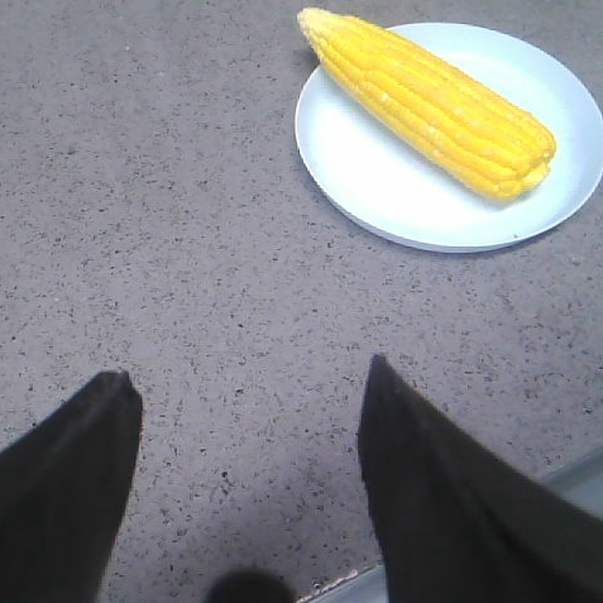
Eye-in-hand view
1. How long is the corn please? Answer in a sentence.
The longest measurement of the corn is around 17.7 centimeters.
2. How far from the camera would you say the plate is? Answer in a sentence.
From the look of it, the plate is 38.0 centimeters from the camera.
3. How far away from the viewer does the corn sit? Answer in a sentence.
The picture puts the corn at a depth of 34.0 centimeters.
